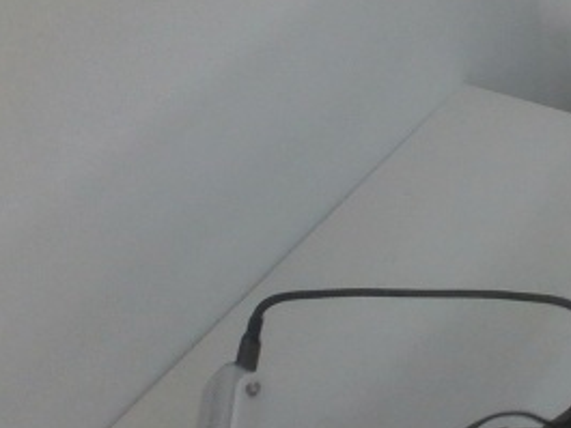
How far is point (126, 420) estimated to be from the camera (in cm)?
74.6

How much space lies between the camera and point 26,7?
0.593 meters

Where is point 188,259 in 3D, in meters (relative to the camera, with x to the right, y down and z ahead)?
(-0.071, 0.034, 0.746)

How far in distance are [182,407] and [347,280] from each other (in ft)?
0.551

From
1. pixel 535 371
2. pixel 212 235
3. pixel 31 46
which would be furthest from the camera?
pixel 212 235

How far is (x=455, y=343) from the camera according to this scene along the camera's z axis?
2.373ft

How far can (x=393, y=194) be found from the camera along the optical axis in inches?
34.38

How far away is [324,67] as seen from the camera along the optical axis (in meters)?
0.794

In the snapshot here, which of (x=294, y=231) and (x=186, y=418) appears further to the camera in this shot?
(x=294, y=231)

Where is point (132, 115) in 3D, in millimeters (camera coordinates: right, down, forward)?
(-98, -64, 671)

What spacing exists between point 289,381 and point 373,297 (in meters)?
0.098

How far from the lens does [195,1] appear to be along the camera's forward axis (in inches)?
26.81

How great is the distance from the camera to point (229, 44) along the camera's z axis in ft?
2.345

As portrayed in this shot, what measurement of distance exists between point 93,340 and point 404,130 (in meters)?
0.351

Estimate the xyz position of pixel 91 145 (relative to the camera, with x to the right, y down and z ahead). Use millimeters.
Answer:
(-121, -43, 653)

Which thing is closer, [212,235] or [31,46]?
[31,46]

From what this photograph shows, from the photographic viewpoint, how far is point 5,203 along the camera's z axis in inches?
24.42

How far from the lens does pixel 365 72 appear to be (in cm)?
83.4

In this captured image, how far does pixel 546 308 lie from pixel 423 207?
0.170 meters

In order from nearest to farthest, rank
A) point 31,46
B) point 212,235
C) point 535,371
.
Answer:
point 31,46, point 535,371, point 212,235

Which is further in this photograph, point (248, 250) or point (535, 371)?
point (248, 250)

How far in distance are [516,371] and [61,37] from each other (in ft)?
1.221

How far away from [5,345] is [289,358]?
21.5 centimetres
